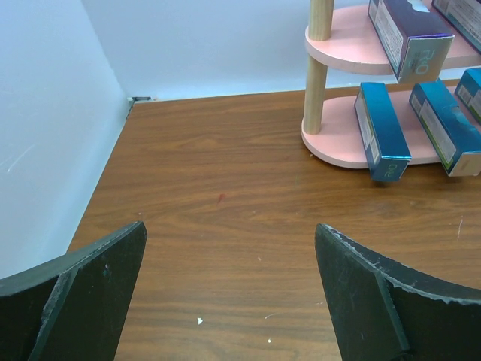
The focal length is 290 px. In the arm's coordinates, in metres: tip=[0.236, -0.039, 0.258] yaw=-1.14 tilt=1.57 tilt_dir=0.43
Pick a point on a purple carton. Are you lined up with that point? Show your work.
Purple carton: at (416, 37)
Going straight down, the gripper lands at: (262, 348)
Offset right in the image ~ 0.171 m
Offset up in the image ~ 0.199 m
Image right, in the arm's axes = (cos(yaw), sin(yaw)) = (cos(-1.14), sin(-1.14)) = (0.418, -0.909)
Image up, in the arm's axes = (-sin(yaw), cos(yaw)) = (0.909, 0.418)
Move = offset right * image right + offset up * image up = 0.171 * (0.418, -0.909) + 0.199 * (0.909, 0.418) = (0.252, -0.072) m
New position = tip + move = (0.236, -0.039) + (0.252, -0.072) = (0.488, -0.111) m
Length of the move = sqrt(0.252**2 + (-0.072)**2) = 0.262 m
Lined up (within 0.02 m)? 0.262 >= 0.02, so no
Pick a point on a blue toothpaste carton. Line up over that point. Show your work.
Blue toothpaste carton: at (388, 156)
Going straight down, the gripper lands at: (262, 348)
Offset right in the image ~ 0.187 m
Offset up in the image ~ 0.210 m
Image right, in the arm's axes = (cos(yaw), sin(yaw)) = (cos(-1.14), sin(-1.14)) = (0.418, -0.909)
Image up, in the arm's axes = (-sin(yaw), cos(yaw)) = (0.909, 0.418)
Move = offset right * image right + offset up * image up = 0.187 * (0.418, -0.909) + 0.210 * (0.909, 0.418) = (0.269, -0.082) m
New position = tip + move = (0.236, -0.039) + (0.269, -0.082) = (0.505, -0.121) m
Length of the move = sqrt(0.269**2 + (-0.082)**2) = 0.281 m
Lined up to begin with (within 0.02 m)? 0.281 >= 0.02, so no
